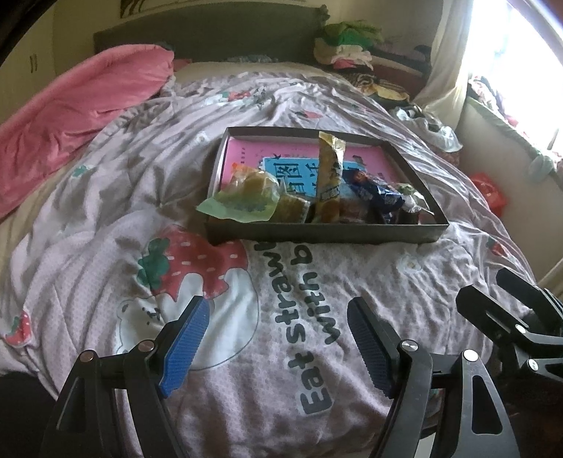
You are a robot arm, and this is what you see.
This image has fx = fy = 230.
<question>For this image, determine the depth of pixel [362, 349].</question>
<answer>about 9.0cm</answer>
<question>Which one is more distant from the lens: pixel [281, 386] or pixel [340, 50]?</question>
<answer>pixel [340, 50]</answer>
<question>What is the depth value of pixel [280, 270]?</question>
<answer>about 21.6cm</answer>
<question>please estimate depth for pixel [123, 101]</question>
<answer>about 49.7cm</answer>
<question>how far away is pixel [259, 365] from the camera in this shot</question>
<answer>about 15.4cm</answer>
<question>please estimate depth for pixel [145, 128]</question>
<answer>about 38.5cm</answer>
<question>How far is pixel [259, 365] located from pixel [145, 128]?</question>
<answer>about 47.8cm</answer>
